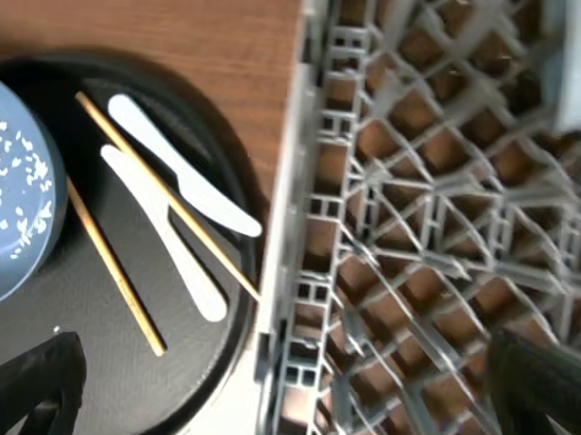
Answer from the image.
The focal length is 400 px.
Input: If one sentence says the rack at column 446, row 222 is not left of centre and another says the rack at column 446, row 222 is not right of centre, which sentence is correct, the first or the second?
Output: the first
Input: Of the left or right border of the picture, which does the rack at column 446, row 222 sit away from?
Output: left
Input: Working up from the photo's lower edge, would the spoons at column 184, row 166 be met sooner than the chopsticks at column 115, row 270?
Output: no
